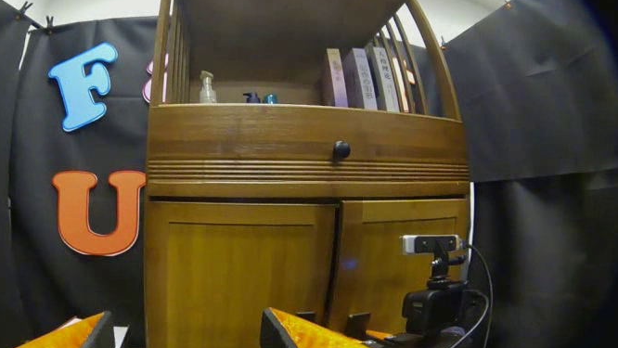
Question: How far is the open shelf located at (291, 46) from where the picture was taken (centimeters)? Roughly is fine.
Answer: 81cm.

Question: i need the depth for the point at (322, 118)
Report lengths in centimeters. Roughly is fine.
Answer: 43cm.

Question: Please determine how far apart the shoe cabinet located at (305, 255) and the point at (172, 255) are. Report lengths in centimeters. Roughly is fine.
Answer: 19cm.

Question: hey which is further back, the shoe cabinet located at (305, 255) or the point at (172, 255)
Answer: The shoe cabinet located at (305, 255).

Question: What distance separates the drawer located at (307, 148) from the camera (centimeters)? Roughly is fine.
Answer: 42cm.

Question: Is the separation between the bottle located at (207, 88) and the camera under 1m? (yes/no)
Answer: Yes.

